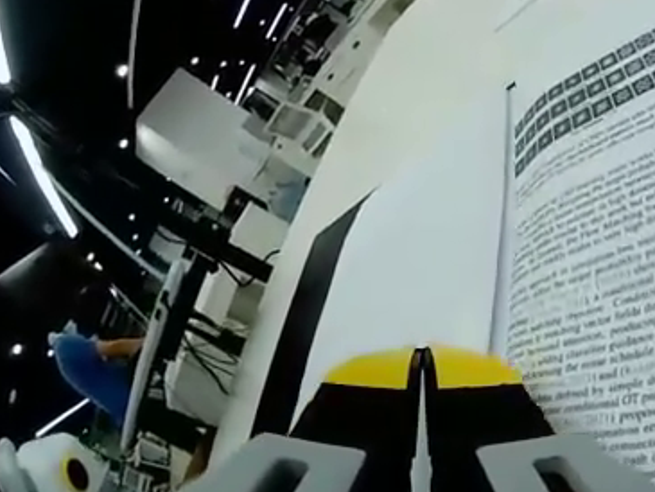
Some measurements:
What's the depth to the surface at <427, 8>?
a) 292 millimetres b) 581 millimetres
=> b
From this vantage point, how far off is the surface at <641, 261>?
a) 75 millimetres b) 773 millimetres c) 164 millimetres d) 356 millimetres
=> a
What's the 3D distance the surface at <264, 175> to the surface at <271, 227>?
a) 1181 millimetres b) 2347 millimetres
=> b
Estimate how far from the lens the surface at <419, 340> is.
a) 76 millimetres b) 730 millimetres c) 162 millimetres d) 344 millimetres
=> c
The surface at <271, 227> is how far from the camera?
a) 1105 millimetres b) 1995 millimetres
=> b
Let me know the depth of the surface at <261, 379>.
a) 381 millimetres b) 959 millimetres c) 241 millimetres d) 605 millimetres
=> a
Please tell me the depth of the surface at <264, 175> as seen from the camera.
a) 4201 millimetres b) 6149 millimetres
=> a
